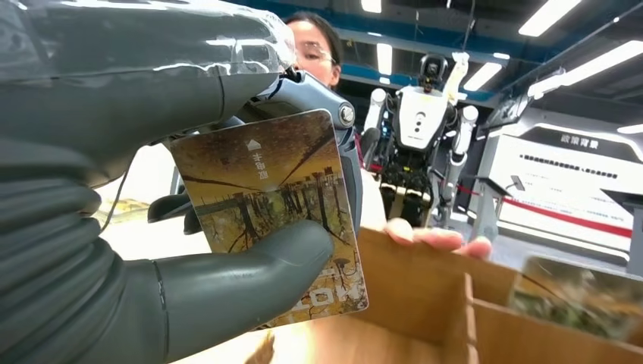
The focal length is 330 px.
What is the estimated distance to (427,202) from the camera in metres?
2.166
